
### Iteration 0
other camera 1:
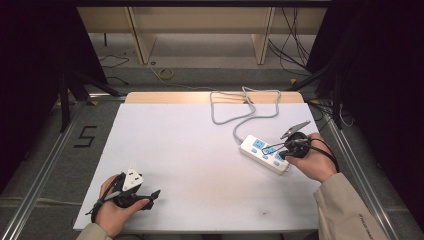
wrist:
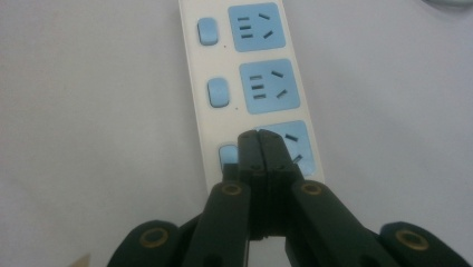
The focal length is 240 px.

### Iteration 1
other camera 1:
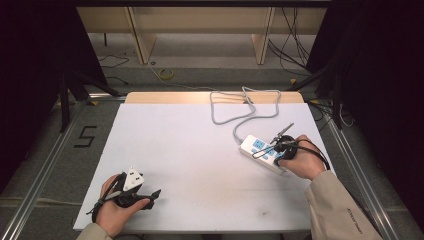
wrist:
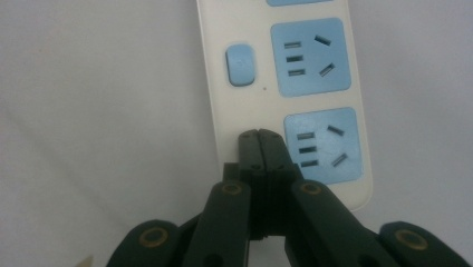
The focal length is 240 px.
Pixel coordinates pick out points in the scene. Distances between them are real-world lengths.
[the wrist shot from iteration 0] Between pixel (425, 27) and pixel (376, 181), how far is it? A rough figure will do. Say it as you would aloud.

Fourteen centimetres

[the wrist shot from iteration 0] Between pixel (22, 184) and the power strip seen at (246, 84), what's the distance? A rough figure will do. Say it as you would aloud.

Sixteen centimetres

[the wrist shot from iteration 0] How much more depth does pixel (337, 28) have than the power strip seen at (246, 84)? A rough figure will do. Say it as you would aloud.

Five centimetres

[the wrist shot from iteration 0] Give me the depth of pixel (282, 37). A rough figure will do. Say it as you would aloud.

Sixteen centimetres

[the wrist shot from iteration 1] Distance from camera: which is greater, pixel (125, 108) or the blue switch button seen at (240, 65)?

Pixel (125, 108)

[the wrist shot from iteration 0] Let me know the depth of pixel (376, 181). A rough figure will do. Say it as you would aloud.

Eighteen centimetres

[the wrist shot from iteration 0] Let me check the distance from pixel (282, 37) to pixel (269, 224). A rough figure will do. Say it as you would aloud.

Twelve centimetres

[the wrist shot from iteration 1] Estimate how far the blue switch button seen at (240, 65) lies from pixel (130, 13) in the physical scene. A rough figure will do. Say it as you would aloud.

Seven centimetres

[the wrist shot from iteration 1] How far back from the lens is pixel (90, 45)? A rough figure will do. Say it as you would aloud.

Thirteen centimetres

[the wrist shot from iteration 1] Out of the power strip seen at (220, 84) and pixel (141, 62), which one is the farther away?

Pixel (141, 62)

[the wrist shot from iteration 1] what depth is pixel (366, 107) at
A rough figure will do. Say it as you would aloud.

Fourteen centimetres

